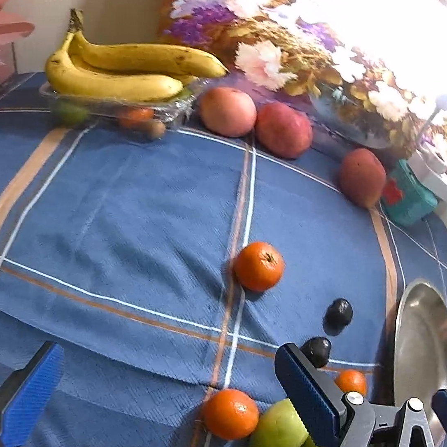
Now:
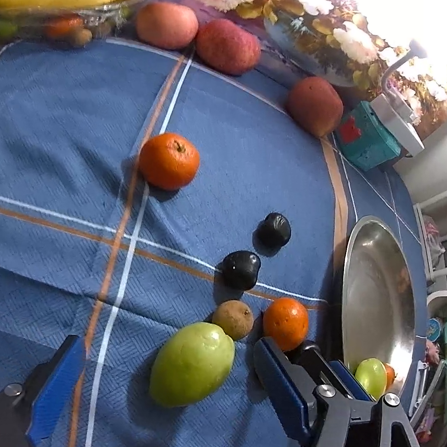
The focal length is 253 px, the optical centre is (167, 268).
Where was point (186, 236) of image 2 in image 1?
[274, 329]
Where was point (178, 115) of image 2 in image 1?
[256, 213]
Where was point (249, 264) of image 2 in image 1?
[323, 348]
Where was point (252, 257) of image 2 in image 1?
[325, 342]
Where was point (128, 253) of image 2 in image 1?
[232, 348]
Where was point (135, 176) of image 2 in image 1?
[232, 281]
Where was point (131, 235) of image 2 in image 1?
[232, 333]
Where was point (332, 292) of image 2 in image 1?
[386, 356]
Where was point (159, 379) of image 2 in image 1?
[259, 443]
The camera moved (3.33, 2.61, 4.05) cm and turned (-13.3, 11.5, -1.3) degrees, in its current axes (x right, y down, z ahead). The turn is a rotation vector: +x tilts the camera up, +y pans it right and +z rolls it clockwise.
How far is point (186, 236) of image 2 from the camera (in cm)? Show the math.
Match in image 1: (274, 329)
Lens distortion: too large to triangulate
Depth: about 16.7 cm
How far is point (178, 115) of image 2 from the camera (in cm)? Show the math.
Match in image 1: (256, 213)
Lens distortion: too large to triangulate
Depth: about 18.8 cm
